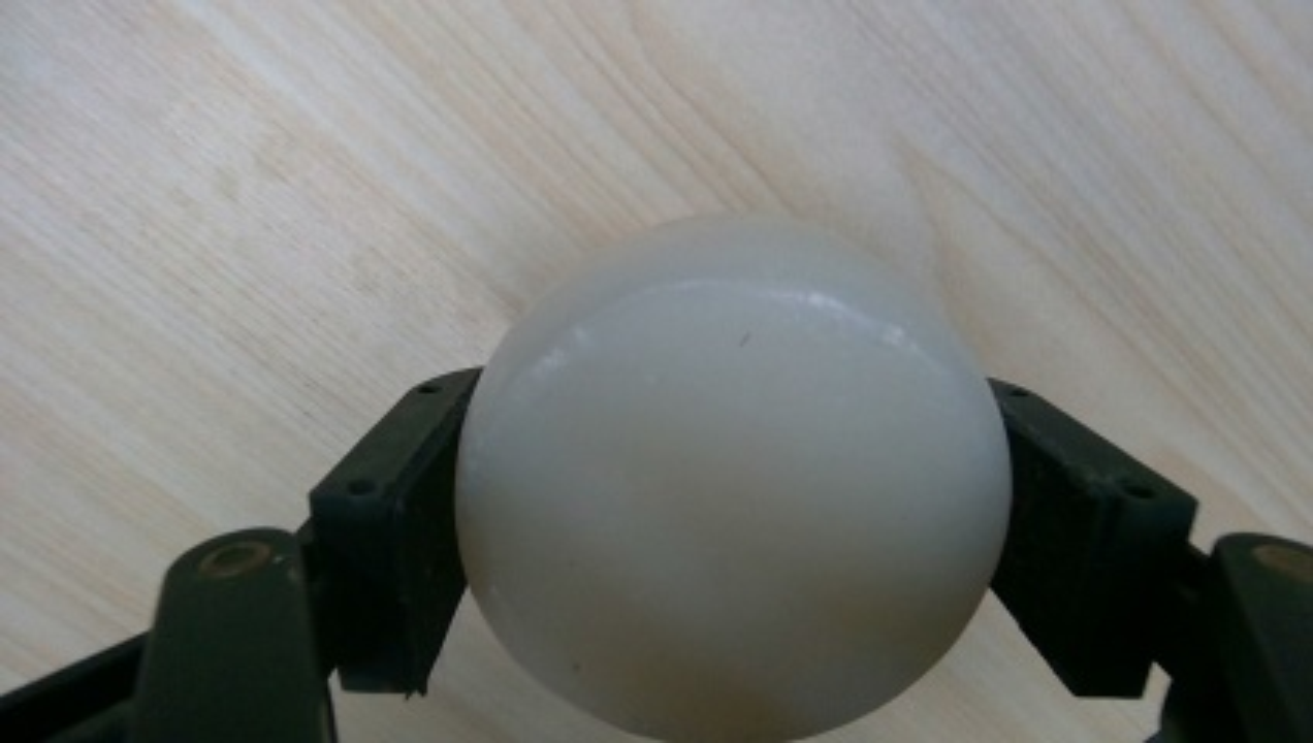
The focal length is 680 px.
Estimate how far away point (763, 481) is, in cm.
7.2
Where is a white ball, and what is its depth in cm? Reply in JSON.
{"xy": [735, 487], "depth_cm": 7.2}
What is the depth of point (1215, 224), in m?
0.13
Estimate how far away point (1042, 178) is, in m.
0.12
